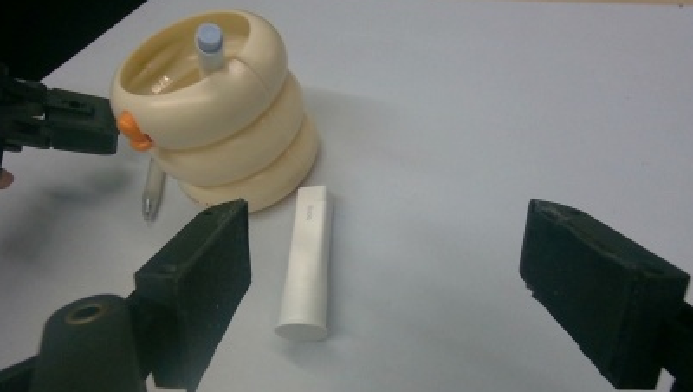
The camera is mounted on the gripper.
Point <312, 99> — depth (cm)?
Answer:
31
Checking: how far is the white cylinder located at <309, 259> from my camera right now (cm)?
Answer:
20
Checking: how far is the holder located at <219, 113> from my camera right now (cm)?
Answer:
19
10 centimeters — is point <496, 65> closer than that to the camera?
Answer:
No
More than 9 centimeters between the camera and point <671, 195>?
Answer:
Yes
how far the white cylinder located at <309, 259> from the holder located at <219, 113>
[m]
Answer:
0.09
